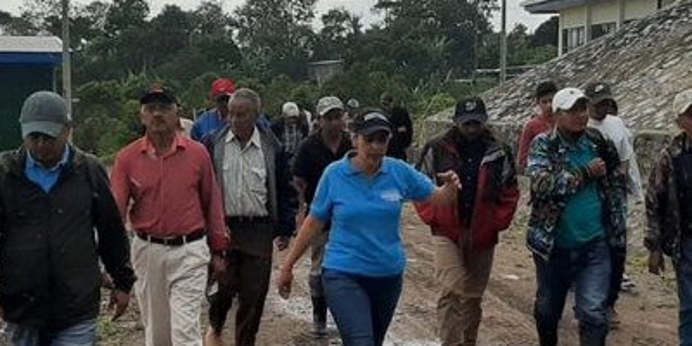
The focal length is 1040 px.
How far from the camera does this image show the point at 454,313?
22.1 feet

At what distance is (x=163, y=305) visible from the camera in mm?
6058

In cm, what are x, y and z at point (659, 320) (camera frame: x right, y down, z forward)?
(266, 126, 865)

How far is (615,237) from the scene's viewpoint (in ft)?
21.5

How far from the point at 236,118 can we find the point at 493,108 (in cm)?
1716

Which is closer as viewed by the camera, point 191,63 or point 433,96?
point 433,96

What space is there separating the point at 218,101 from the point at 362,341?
10.1 ft

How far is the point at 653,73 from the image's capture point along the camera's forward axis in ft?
58.5

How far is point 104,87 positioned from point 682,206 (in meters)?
30.9

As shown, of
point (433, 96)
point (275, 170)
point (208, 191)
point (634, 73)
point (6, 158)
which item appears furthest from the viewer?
point (433, 96)

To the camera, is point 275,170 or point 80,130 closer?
point 275,170

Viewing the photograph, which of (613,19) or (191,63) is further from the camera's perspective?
(191,63)

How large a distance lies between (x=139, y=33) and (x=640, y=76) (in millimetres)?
39007

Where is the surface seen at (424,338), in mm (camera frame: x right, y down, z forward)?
(622, 1304, 8159)

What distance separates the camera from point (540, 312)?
677 cm

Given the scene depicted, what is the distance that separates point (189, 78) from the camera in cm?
4708

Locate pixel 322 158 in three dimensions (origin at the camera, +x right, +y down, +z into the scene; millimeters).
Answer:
(-182, -116, 8214)

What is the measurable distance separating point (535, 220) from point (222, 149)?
2.16 meters

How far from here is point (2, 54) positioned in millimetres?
29213

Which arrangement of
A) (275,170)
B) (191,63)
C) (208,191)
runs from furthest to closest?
(191,63), (275,170), (208,191)

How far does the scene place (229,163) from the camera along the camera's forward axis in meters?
6.98

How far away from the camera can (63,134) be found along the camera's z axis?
473 cm

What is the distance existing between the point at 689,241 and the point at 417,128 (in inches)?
936
